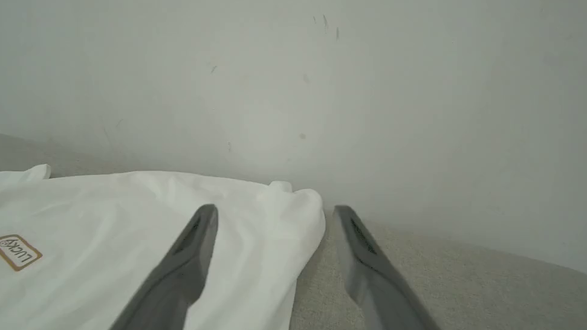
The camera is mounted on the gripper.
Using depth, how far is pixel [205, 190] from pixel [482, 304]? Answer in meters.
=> 0.315
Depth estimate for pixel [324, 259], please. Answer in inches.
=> 10.7
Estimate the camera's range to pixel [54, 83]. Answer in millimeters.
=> 560
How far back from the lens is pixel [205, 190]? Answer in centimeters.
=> 37.3
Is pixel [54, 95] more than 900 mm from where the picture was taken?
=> no
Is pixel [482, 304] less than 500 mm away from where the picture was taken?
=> yes
